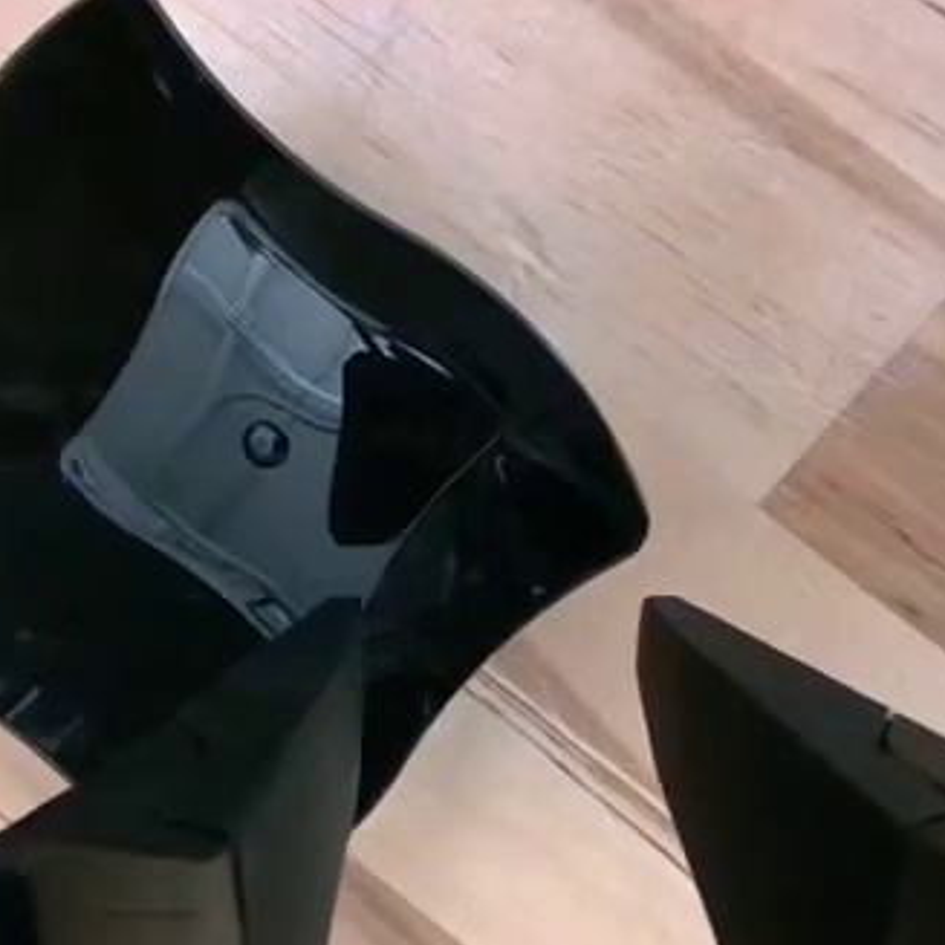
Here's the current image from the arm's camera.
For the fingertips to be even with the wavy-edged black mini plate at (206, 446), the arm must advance 0.037 m.
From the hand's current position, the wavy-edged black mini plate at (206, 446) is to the left.
